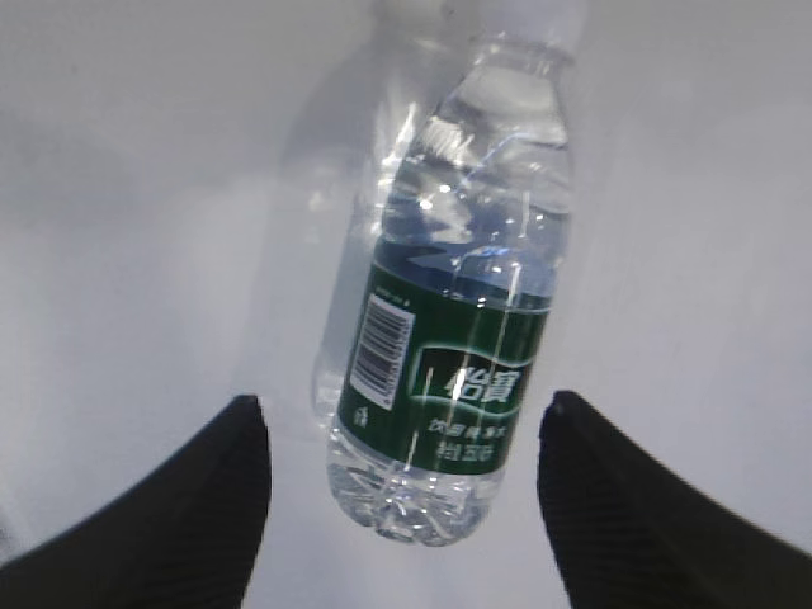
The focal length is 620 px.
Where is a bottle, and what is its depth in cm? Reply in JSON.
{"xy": [470, 248], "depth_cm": 18.2}
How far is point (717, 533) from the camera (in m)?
0.073
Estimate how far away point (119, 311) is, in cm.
22.6
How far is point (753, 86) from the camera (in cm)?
23.7
